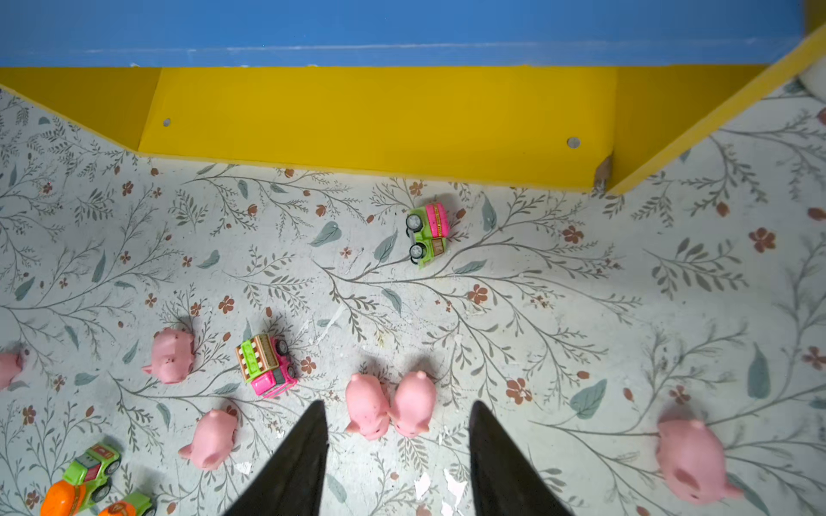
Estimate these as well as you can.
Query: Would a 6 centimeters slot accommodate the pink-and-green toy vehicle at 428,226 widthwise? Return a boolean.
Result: True
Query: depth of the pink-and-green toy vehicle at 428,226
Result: 23.8 centimeters
